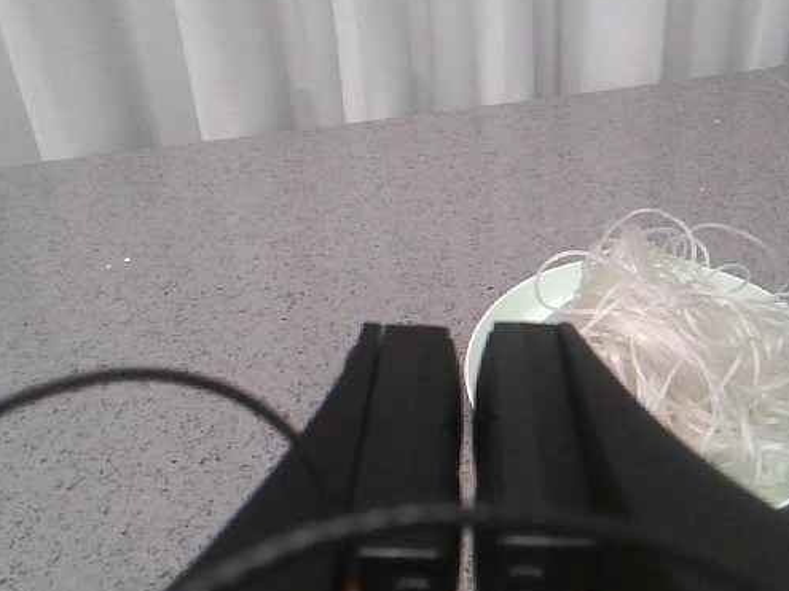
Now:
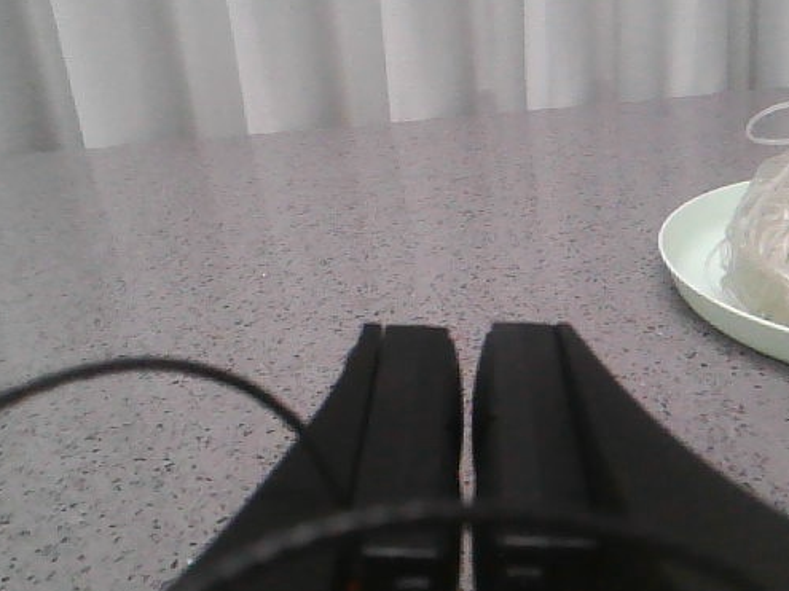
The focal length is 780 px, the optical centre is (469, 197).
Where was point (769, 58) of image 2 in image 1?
[573, 59]
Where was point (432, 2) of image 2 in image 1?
[237, 10]
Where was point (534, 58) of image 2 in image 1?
[349, 67]
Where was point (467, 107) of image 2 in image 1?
[283, 111]
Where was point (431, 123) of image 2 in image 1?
[245, 137]
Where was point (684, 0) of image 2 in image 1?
[494, 12]
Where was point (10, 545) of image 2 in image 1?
out of view
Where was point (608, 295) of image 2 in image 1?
hidden
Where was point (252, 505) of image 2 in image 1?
on the gripper
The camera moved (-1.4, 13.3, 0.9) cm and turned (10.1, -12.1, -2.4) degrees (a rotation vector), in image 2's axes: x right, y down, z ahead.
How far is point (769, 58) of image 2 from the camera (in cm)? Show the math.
Same point in image 1: (573, 59)
Lens distortion: small
Corrected for the turn = (573, 59) rotated by (-10.1, 12.1, 2.4) degrees = (749, 203)
Parallax in y = 203 - 58 = 145 px
Pixels from centre = 203 - 197 = 6 px
Depth = (focal length * move down - pixels from centre * move ahead) / parallax = (780 * 13.3 - 6 * 0.9) / 145 = (10374 - 5.4) / 145 = 10368.6 / 145 = 71.5 cm
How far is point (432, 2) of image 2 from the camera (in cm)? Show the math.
Same point in image 1: (237, 10)
Lens distortion: small
Corrected for the turn = (237, 10) rotated by (-10.1, 12.1, 2.4) degrees = (417, 150)
Parallax in y = 150 - 2 = 148 px
Pixels from centre = 150 - 197 = -47 px
Depth = (focal length * move down - pixels from centre * move ahead) / parallax = (780 * 13.3 - (-47) * 0.9) / 148 = (10374 - (-42.3)) / 148 = 10416.3 / 148 = 70.4 cm
